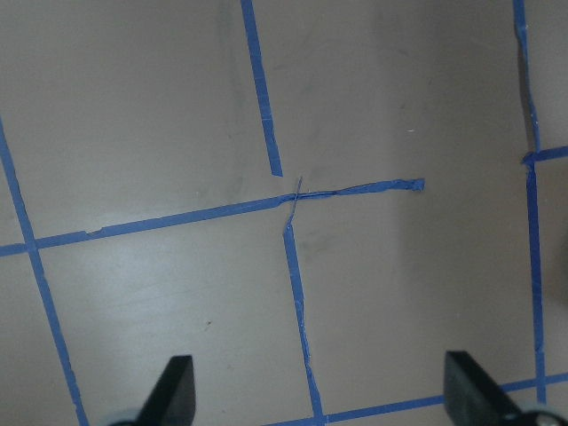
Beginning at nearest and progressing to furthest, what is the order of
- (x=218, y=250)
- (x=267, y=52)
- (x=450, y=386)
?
(x=450, y=386)
(x=267, y=52)
(x=218, y=250)

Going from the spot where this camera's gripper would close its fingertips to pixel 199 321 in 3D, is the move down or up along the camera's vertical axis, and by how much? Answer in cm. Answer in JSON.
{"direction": "down", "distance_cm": 4.8}

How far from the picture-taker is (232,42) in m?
0.366

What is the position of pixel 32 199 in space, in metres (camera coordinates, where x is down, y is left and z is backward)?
(-0.014, 0.236, -0.384)

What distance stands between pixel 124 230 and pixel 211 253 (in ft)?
0.277

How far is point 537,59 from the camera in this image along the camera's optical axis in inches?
14.67

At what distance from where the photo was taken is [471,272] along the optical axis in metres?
0.402

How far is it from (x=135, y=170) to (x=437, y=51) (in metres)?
0.296

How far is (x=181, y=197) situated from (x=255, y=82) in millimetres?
126

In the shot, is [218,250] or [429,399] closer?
[218,250]

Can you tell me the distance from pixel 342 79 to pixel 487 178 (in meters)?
0.166

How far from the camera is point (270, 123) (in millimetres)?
378

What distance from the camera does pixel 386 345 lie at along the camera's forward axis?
413 millimetres

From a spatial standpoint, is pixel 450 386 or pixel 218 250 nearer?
pixel 450 386

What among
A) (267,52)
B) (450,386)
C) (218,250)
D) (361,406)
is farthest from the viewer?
(361,406)

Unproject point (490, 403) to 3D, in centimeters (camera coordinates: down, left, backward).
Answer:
(5.2, -5.6, -11.2)

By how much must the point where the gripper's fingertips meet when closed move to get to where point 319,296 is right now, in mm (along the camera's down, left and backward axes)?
(23, -21, -243)

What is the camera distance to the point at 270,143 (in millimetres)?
380

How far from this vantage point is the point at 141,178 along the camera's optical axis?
383 mm

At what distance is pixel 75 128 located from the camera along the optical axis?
375mm

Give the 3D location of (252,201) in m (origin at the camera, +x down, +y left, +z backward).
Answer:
(-0.013, 0.031, -0.388)

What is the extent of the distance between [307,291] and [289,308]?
2.4cm

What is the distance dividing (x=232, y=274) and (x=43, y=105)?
0.759 feet

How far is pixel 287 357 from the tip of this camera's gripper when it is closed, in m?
0.267

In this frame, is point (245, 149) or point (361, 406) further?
point (361, 406)

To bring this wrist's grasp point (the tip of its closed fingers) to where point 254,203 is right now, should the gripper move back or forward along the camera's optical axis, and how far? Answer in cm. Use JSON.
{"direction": "forward", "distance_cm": 22.8}

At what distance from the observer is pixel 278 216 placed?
1.282 feet
